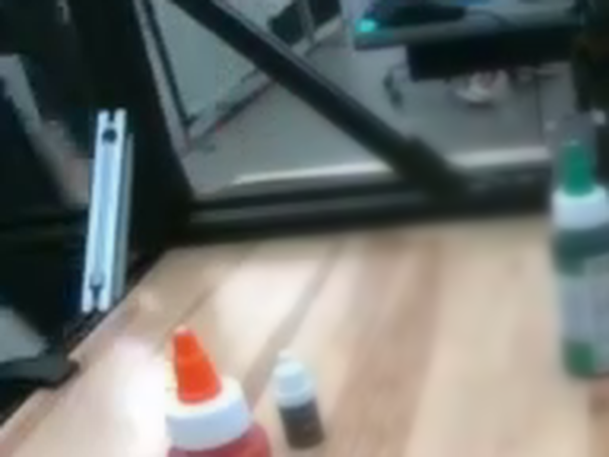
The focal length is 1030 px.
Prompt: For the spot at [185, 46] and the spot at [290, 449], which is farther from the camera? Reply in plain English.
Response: That's the spot at [185, 46].

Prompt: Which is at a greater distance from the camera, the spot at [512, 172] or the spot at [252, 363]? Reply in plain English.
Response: Farther: the spot at [512, 172]

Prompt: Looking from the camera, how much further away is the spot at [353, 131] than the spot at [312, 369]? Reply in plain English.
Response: It's 7.0 inches deeper.

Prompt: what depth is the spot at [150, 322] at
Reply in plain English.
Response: 28.0 inches or so.

